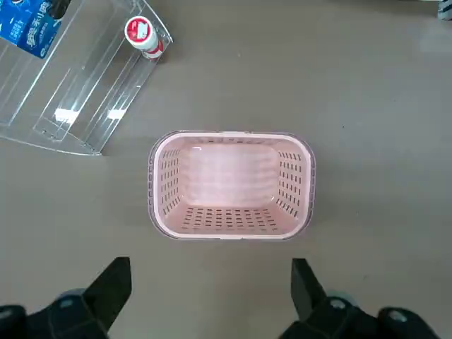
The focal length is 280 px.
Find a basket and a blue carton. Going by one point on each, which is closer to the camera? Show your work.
Basket: at (229, 185), depth ≈ 66.7 cm
Blue carton: at (30, 27), depth ≈ 38.3 cm
Compare the depths: 38.3 < 66.7
Answer: blue carton
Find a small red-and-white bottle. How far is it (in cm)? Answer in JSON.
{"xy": [145, 36], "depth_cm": 51.1}
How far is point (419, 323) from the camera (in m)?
0.087
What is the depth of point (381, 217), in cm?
69.5
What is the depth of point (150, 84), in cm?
63.7
